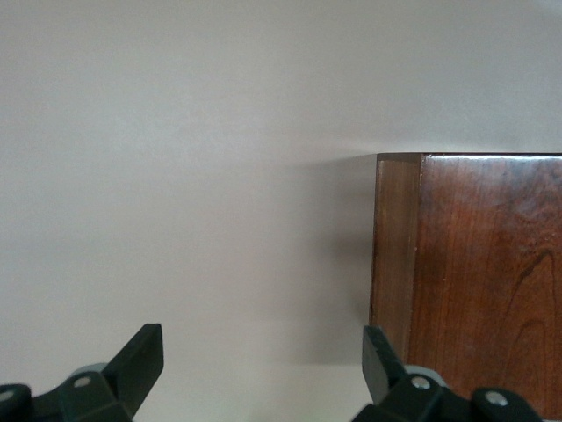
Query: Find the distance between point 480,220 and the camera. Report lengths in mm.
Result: Maybe 400 mm.
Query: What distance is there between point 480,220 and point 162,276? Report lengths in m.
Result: That's roughly 0.54 m.
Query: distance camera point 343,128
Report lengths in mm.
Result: It's about 593 mm away.
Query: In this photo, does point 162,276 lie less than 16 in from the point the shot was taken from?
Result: no
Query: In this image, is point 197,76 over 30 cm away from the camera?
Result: yes
